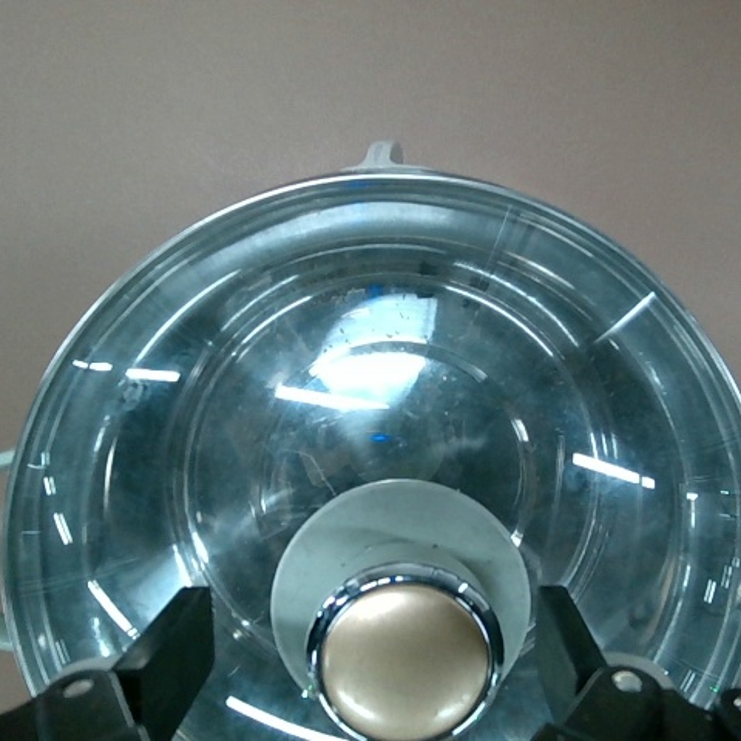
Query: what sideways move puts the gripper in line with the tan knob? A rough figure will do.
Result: right by 1 cm
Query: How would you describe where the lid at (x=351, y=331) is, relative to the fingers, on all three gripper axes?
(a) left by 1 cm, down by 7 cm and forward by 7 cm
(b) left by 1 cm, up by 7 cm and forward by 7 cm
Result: b
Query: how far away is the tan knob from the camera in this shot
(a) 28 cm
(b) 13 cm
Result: b
